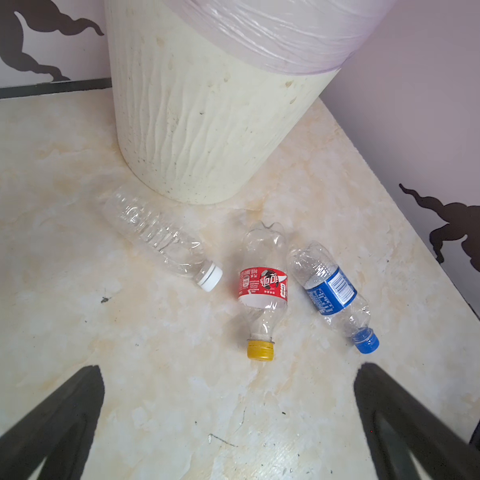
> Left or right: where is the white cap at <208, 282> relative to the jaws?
left
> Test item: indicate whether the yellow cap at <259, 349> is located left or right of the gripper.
right
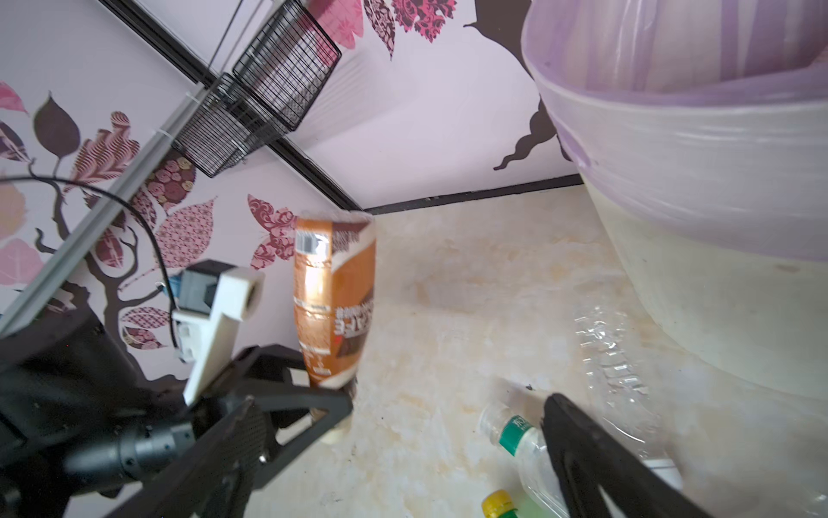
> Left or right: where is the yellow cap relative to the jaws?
right
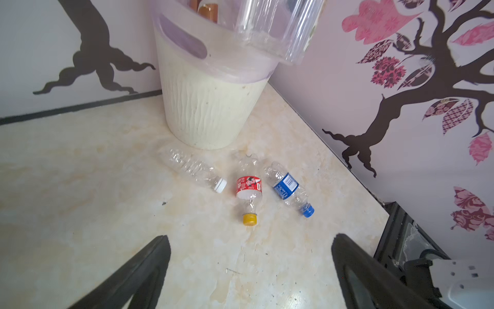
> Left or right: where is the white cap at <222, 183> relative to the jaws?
left
